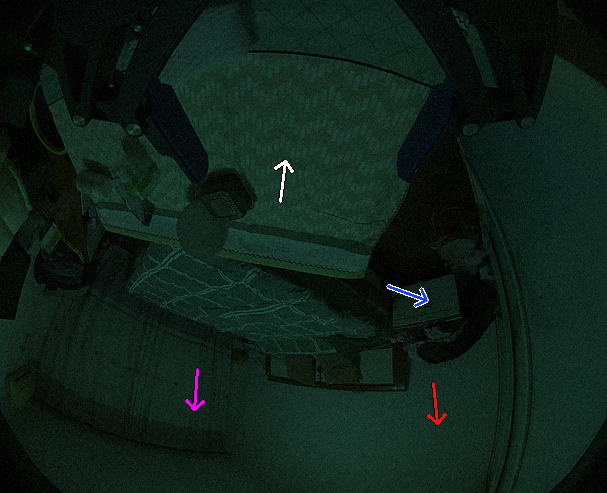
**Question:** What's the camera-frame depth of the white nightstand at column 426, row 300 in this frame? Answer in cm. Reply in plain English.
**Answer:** Along the camera's viewing axis, the white nightstand at column 426, row 300 is 164 centimetres out.

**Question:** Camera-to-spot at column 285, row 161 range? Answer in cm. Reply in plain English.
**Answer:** In this image, the depth of the spot at column 285, row 161 is roughly 27 centimetres.

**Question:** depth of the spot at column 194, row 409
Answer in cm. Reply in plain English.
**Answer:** The distance from the camera to the spot at column 194, row 409 is 238 centimetres.

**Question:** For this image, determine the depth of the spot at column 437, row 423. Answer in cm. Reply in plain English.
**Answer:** From the look of it, the spot at column 437, row 423 is 132 centimetres from the camera.

